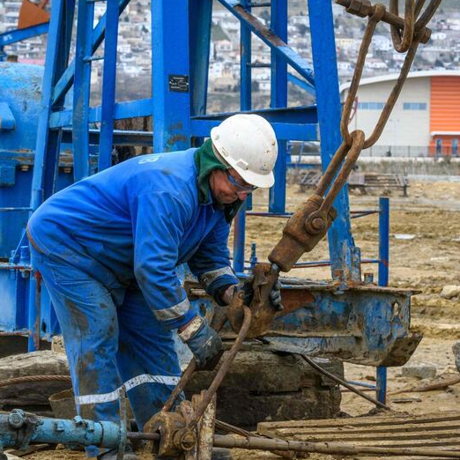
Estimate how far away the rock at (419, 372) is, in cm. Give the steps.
Edges: (401, 371), (436, 371)
True size ≈ 33.4 cm
Size in the image = 436 − 401 = 35 px
Focal length ≈ 1100 px
Distance = focal length × true size ÷ size in the image = 1100 × 33.4 ÷ 35 = 1049.7 cm
